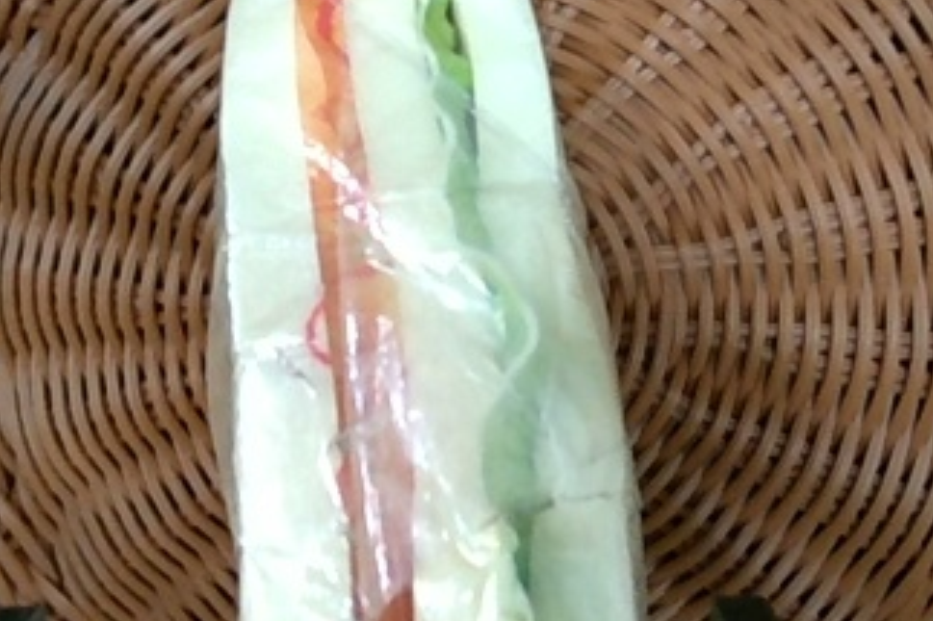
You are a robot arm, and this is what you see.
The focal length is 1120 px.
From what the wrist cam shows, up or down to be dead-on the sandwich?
up

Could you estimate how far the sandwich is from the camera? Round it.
5 inches

